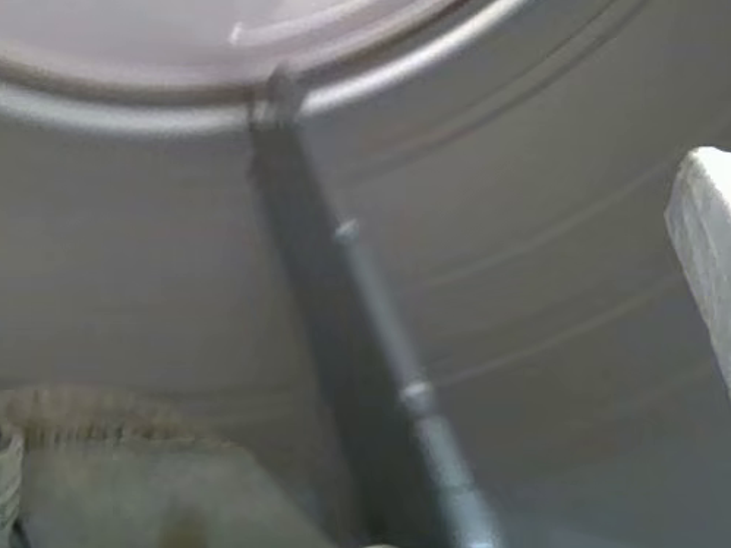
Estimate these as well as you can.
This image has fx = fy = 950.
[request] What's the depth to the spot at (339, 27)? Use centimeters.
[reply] Approx. 62.7 cm.
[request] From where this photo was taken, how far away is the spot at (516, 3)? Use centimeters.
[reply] Approx. 61.2 cm.
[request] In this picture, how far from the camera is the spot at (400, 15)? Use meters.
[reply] Approx. 0.627 m.
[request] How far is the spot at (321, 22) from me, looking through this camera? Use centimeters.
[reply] Approx. 62.4 cm.
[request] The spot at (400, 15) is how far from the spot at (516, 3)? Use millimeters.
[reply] Approx. 74 mm.
